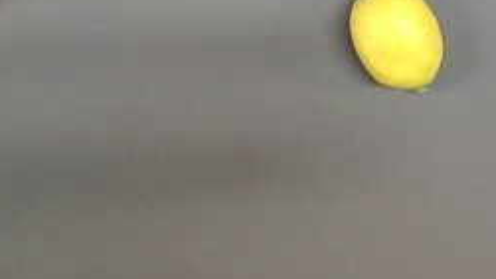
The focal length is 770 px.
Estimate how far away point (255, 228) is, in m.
0.62
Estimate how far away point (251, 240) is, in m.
0.63
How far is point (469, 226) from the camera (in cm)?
62.2
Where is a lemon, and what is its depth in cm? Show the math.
Location: (396, 36)
Endpoints: (352, 36), (441, 36)
Size in the image = 441 - 352 = 89 px
Real size ~ 6.4 cm
Distance = focal length * real size / size in the image = 770 * 6.4 / 89 = 55.4 cm
